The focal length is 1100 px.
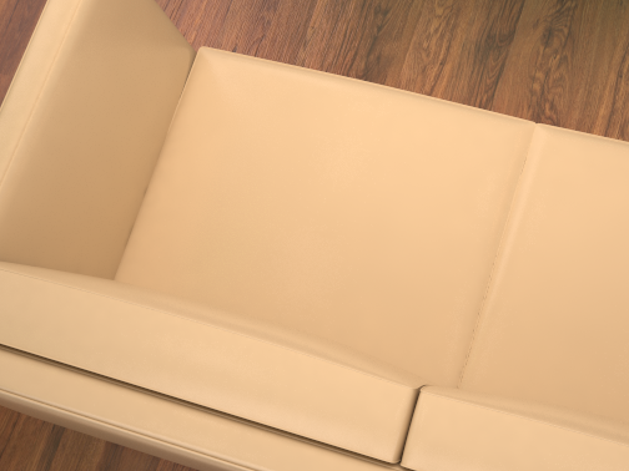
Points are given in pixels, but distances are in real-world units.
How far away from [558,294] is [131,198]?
901mm

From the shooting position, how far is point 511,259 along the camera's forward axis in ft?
7.05

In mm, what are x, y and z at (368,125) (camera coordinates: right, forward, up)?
(113, 2279, 228)

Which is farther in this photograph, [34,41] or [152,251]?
[152,251]

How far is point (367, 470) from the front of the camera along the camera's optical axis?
5.52 feet

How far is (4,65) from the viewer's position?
3025 mm

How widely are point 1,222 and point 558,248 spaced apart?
40.7 inches

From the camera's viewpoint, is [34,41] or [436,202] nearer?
[34,41]

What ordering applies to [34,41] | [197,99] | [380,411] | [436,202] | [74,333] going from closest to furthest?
[380,411]
[74,333]
[34,41]
[436,202]
[197,99]

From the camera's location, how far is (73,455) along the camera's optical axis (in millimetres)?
2630

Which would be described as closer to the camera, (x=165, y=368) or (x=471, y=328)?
(x=165, y=368)

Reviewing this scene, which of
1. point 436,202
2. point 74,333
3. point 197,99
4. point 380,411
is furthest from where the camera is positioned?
point 197,99

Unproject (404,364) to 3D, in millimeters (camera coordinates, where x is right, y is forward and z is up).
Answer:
(176, 2132, -251)

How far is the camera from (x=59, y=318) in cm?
183

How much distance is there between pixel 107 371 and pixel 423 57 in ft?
4.38

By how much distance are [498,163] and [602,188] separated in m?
0.21

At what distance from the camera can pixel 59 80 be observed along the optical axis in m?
2.05

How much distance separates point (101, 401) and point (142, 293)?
189mm

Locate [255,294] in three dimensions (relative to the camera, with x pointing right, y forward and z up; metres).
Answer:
(-0.12, 2.23, -0.12)

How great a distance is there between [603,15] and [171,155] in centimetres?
115

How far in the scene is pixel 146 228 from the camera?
2335 millimetres

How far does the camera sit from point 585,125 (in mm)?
2636

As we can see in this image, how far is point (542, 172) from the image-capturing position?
219 centimetres
